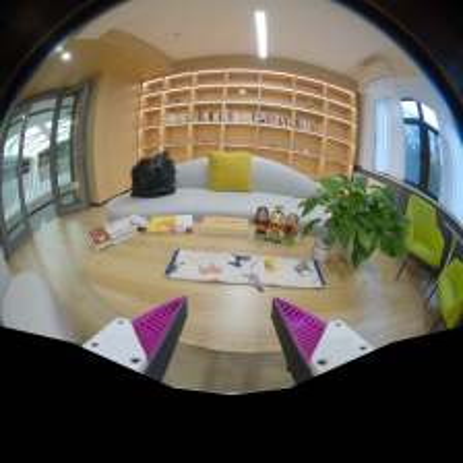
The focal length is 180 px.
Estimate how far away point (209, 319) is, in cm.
38.4
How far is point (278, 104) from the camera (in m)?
2.230
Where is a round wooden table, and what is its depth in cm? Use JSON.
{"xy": [228, 342], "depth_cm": 33.1}
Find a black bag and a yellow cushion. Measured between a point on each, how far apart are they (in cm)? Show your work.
Black bag: at (153, 176), depth ≈ 122.8 cm
Yellow cushion: at (230, 172), depth ≈ 154.3 cm
Difference across the image ≈ 58.2 cm
Depth difference = 154.3 - 122.8 = 31.5 cm
Straight-line distance = sqrt(difference across the image^2 + depth difference^2) = sqrt(58.2^2 + 31.5^2) = 66.2 cm
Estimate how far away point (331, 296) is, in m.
0.452
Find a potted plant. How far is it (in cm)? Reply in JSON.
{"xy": [356, 211], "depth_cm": 46.5}
